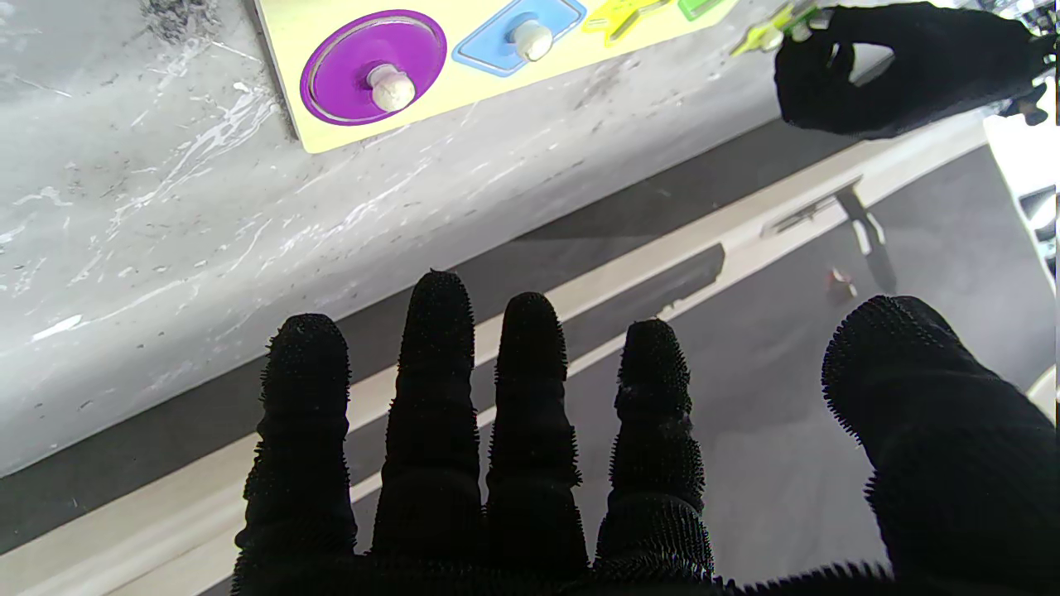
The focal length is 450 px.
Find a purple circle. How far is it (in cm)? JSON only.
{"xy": [395, 38], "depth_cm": 13.5}
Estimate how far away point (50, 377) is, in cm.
23.4
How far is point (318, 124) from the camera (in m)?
0.152
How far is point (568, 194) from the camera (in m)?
0.472
